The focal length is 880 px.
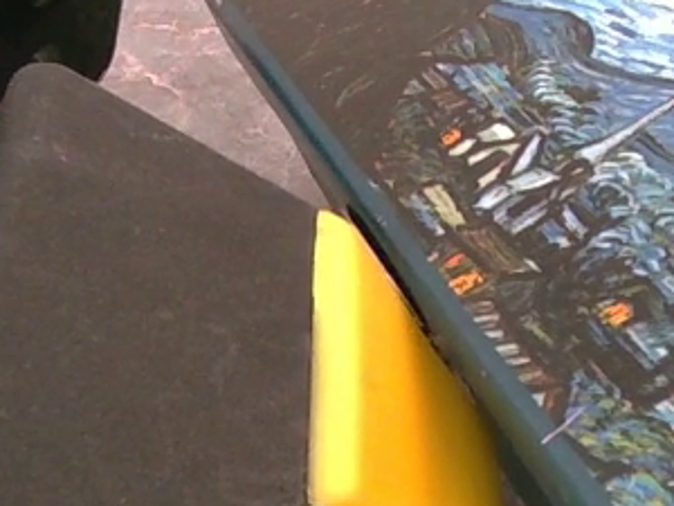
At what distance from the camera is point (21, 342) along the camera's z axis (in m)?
0.070

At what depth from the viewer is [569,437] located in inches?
3.09

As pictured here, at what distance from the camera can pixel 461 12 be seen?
12.7 centimetres

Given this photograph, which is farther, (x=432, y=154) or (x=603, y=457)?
(x=432, y=154)

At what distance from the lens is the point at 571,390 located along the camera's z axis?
0.081m

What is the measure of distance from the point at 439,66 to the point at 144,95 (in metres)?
0.190

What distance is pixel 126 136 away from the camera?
91 mm

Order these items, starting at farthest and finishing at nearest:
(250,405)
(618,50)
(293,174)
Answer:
(293,174)
(618,50)
(250,405)

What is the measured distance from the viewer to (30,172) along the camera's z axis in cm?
8.4

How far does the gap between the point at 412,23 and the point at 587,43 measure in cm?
2.8

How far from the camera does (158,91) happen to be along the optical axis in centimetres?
29.3

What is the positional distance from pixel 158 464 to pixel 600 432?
0.039 m

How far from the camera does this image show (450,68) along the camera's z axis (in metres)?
0.120

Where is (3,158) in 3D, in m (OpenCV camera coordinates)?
(-0.031, -0.008, 0.085)

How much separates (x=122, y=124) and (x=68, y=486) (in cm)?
4.1

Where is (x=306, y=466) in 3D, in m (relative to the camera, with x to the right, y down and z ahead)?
(-0.002, 0.018, 0.072)

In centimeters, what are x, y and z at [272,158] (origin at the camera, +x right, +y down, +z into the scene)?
(-1.7, -2.5, 24.9)

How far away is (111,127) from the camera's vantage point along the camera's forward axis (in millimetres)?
91

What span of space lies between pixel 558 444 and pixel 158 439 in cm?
3.6

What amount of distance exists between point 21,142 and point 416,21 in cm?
6.4

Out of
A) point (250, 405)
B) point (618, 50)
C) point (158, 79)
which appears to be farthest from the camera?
point (158, 79)

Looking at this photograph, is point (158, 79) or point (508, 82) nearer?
point (508, 82)

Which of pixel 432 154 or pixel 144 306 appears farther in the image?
pixel 432 154
